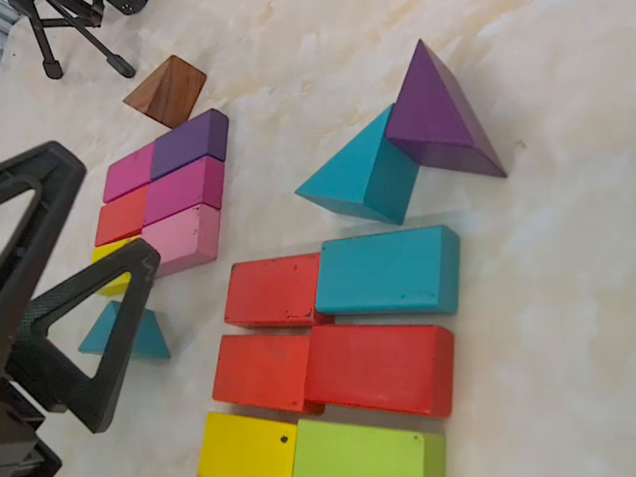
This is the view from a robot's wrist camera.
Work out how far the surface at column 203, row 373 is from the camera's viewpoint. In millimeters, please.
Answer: Roughly 307 millimeters.
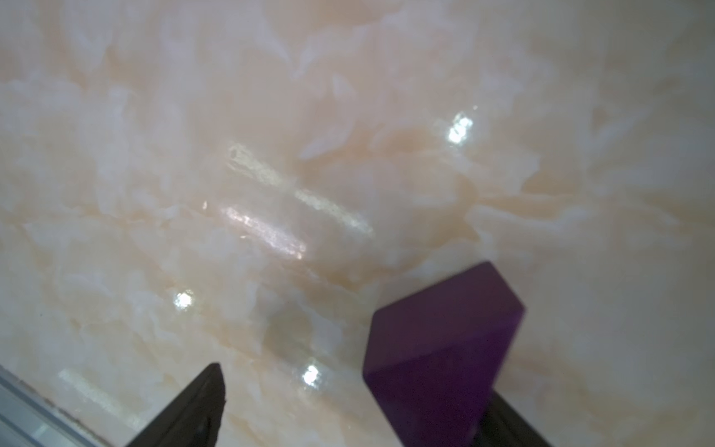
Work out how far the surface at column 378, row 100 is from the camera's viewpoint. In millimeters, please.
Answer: Roughly 86 millimeters.
